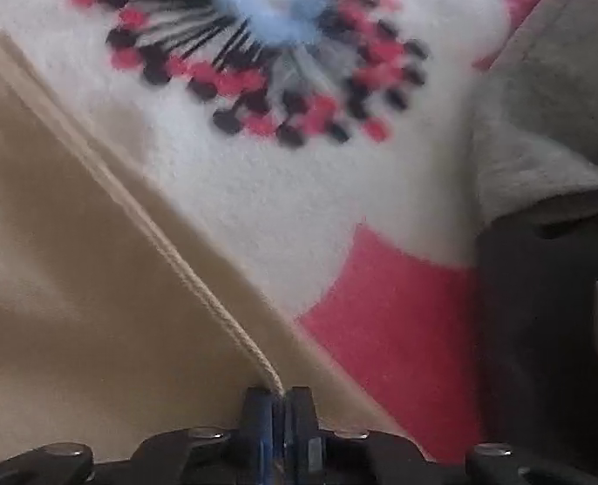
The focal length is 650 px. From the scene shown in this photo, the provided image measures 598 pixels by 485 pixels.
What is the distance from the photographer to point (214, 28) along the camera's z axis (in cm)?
21.5

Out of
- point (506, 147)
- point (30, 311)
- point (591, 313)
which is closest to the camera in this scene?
point (30, 311)

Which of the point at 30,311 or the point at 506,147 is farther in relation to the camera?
the point at 506,147

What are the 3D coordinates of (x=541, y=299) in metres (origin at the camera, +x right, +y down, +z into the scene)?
(0.074, 0.017, 0.188)

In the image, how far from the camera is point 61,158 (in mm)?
138

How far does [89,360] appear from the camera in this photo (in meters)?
0.137

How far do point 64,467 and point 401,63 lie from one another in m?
0.200

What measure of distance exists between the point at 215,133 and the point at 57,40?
6.1cm

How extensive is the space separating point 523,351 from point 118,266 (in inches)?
4.72

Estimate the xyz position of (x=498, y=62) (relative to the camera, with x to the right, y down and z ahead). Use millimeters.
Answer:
(80, -73, 245)

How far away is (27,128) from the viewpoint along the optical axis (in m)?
0.138

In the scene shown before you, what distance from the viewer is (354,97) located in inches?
8.85

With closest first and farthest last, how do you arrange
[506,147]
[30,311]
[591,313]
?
[30,311] < [591,313] < [506,147]

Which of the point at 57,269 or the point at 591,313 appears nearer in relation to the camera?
the point at 57,269

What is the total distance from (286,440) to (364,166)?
12.2 cm

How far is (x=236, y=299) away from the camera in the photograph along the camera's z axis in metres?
0.146

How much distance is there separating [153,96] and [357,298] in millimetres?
89

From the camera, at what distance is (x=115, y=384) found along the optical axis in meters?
0.137

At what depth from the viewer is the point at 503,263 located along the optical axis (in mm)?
196

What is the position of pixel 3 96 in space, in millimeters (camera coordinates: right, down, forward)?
(-69, -35, 138)

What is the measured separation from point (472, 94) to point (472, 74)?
0.037 ft

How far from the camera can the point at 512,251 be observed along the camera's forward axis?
19.6 centimetres

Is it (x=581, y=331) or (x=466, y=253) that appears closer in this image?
(x=581, y=331)
